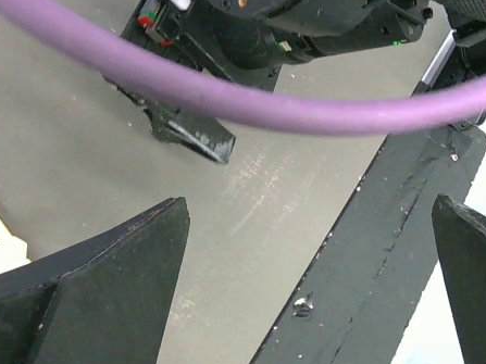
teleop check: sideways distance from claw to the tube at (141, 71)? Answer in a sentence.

In the left-right direction, the tube at (141, 71) is displaced from the claw by 1.1 inches to the left.

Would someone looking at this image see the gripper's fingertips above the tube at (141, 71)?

No.

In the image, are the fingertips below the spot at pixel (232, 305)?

No.

